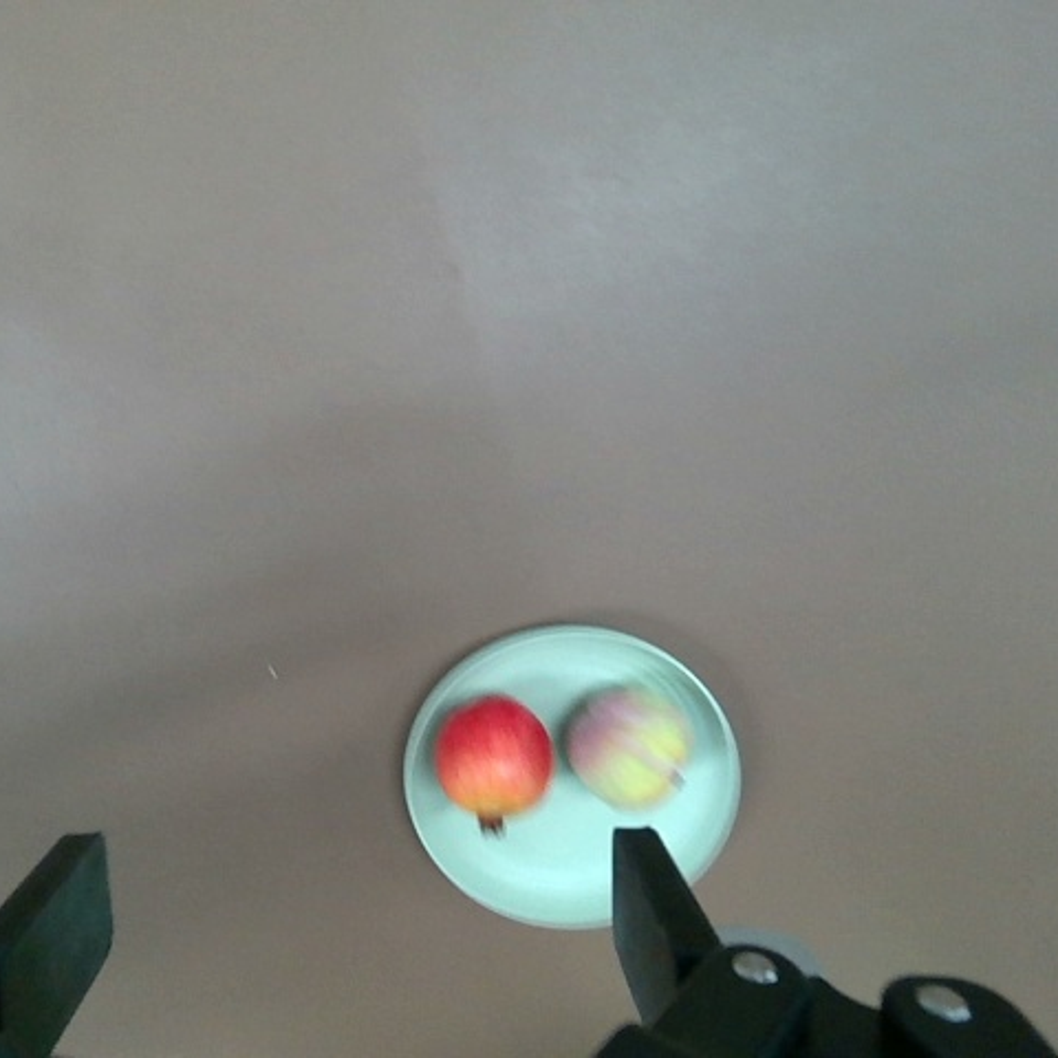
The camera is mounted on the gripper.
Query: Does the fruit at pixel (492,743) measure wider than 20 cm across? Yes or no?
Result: No
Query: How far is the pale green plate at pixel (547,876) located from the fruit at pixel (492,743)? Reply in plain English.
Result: Measured in 3D, the distance from the pale green plate at pixel (547,876) to the fruit at pixel (492,743) is 14.8 cm.
